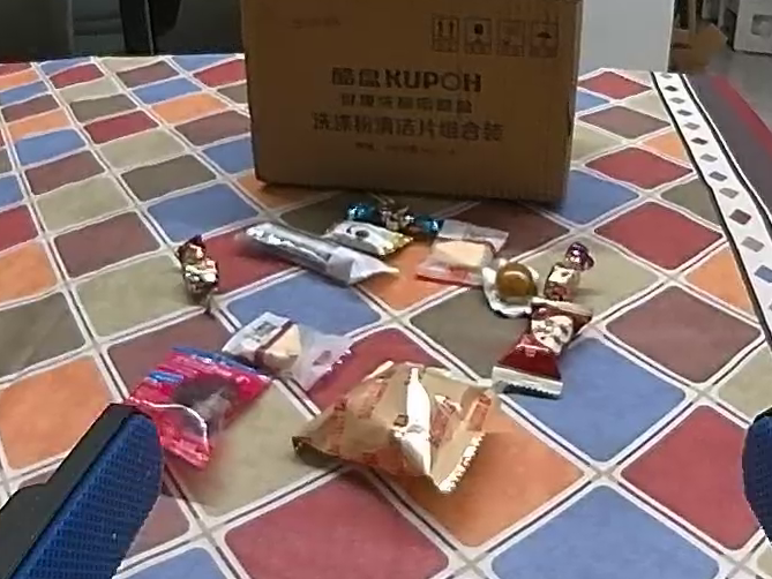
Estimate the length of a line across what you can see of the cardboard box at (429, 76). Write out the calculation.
Actual size ≈ 22.8 cm
Opposite edges: (247, 67), (576, 85)
Size in pixels = sqrt((576 - 247)^2 + (85 - 67)^2) = 329 px
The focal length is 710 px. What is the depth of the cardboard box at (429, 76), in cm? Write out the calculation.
Depth = focal length * actual size / size in pixels = 710 * 22.8 / 329 = 49.2 cm
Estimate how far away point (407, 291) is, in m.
0.417
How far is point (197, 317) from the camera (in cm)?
38.8
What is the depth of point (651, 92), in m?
0.730
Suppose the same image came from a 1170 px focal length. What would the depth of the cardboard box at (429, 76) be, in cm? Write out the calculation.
Depth = focal length * actual size / size in pixels = 1170 * 22.8 / 329 = 81.1 cm
